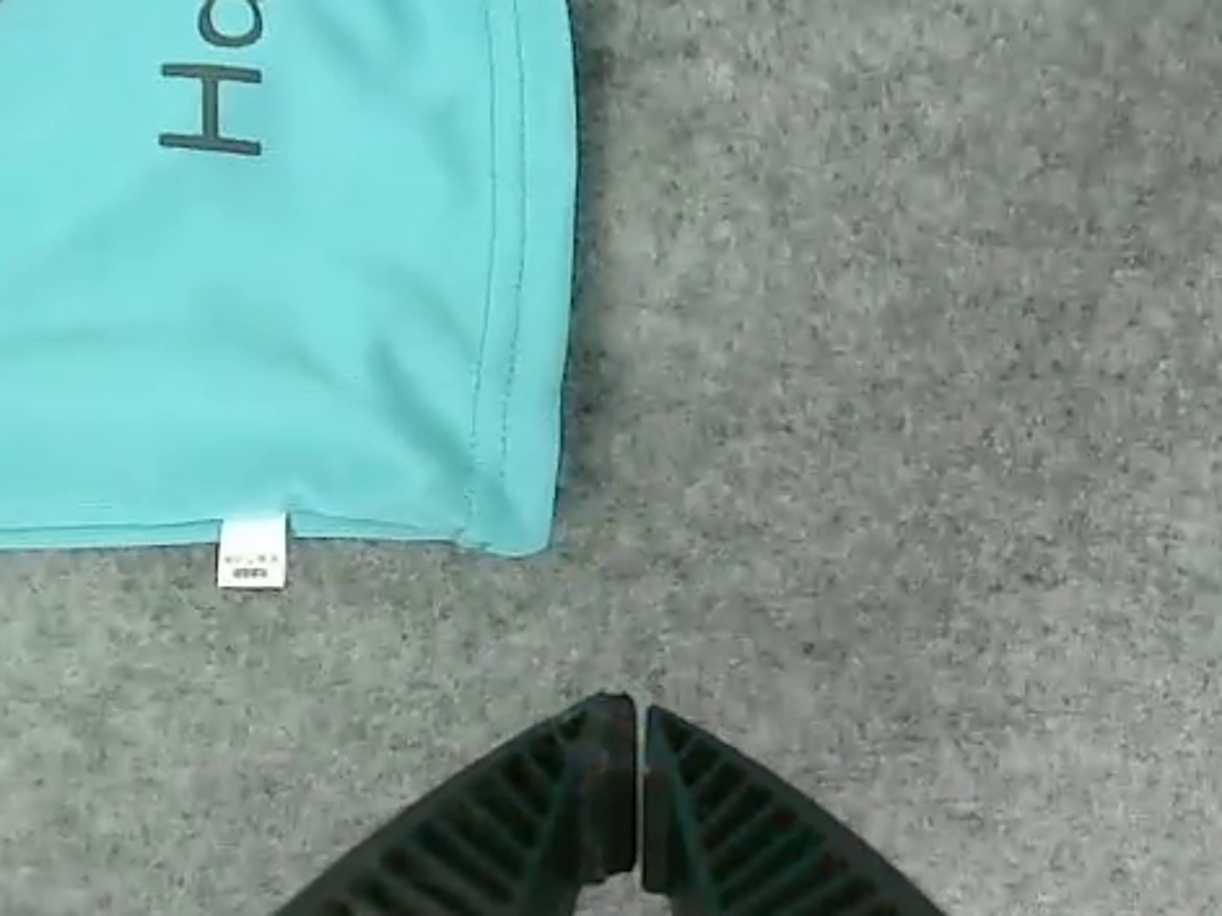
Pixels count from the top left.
Q: Can you tell how far the small white tag is from the camera, in m? Number only.
A: 0.252
Q: Does the small white tag measure less than 0.03 meters from side to side?
A: yes
